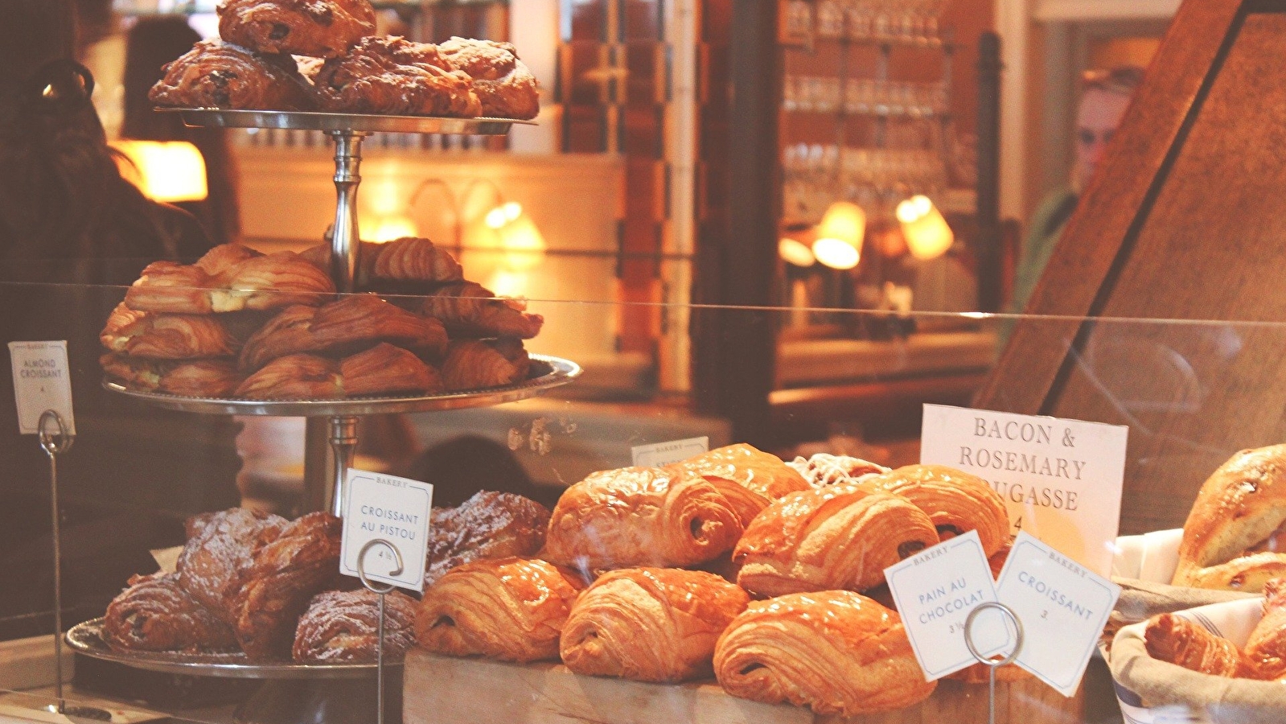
Operator: From where this photo was taken, how far away is the white price tag at pixel <1038, 472>, in m? Roughly is fine. Reply in plain English.
Robot: The white price tag at pixel <1038, 472> sits 1.4 meters from the camera.
